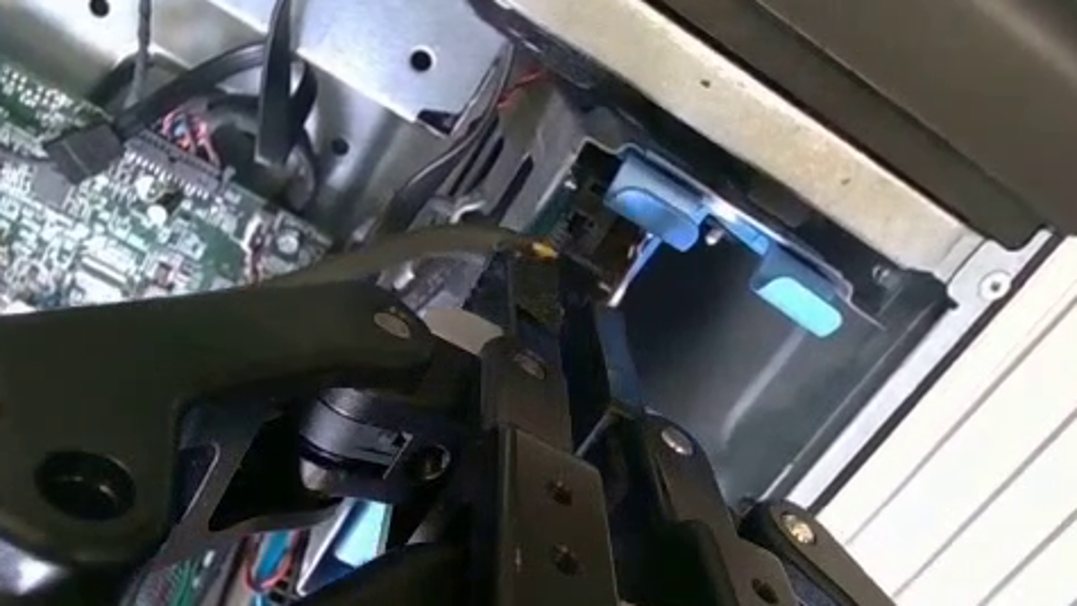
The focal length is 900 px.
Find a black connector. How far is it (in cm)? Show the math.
Pixel: (87, 150)
Edge pixels: (55, 164), (118, 137)
Apparent size = √((118 - 55)² + (164 - 137)²) = 69 px
Actual size ≈ 1.9 cm
Distance = focal length · actual size / apparent size = 900 · 1.9 / 69 = 24.8 cm
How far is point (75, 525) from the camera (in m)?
0.065
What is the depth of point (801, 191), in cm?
14.1
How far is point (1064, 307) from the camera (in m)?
0.340
